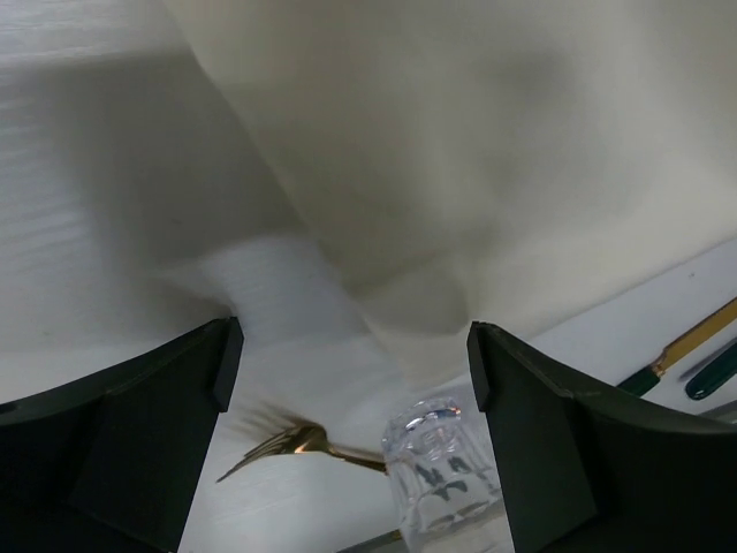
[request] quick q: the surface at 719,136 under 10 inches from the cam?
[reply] yes
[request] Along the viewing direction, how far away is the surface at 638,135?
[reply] 5.8 inches
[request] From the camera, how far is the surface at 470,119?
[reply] 4.9 inches
